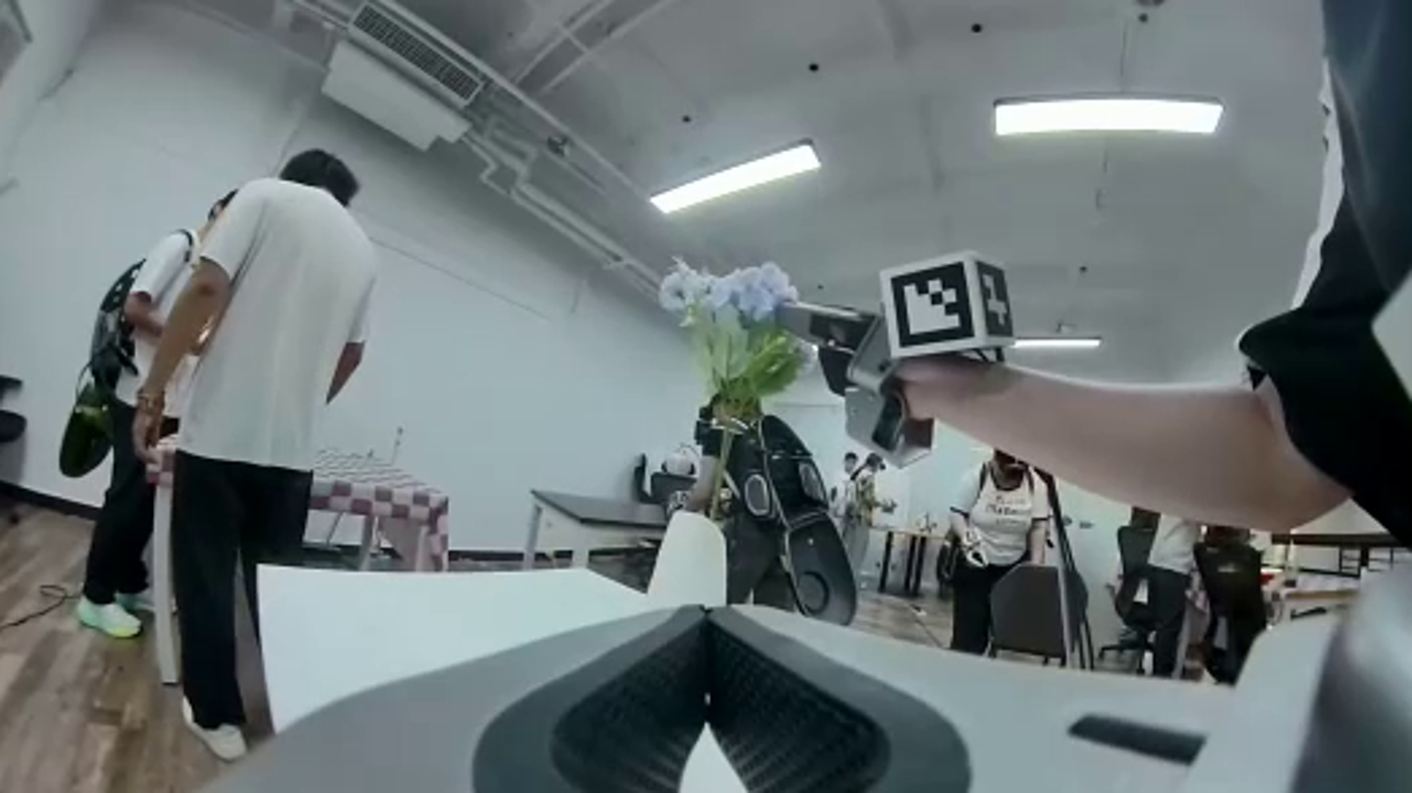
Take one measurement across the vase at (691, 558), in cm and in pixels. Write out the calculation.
Actual size ≈ 5.9 cm
Opposite edges: (657, 558), (724, 558)
Size in pixels = 724 - 657 = 67 px
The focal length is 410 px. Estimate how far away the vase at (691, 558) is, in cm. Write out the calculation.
Distance = focal length × actual size / size in pixels = 410 × 5.9 / 67 = 36.1 cm
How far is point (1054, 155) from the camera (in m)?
2.165
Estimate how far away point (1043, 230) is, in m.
2.958
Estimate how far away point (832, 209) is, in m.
3.520
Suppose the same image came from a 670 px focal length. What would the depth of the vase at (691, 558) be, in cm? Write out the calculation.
Distance = focal length × actual size / size in pixels = 670 × 5.9 / 67 = 59.0 cm
